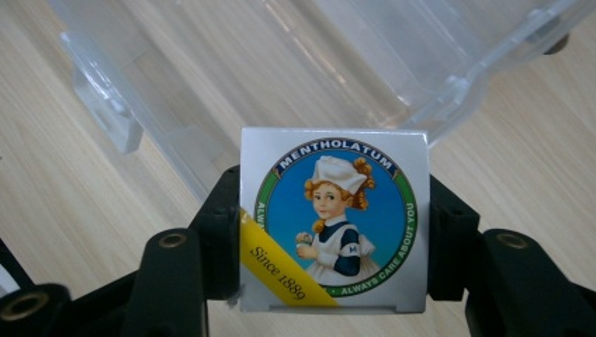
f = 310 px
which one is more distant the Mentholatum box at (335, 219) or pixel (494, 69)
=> Pixel (494, 69) is more distant.
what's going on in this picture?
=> a black gripper is holding a small white mentholatum box over a light wood-look surface, with a clear plastic container behind it.
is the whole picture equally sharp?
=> no, the front of the held item is fairly sharp but the background is a bit blurry.
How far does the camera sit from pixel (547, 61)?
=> 11.8 inches, roughly.
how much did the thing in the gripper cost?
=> can't tell from the photo
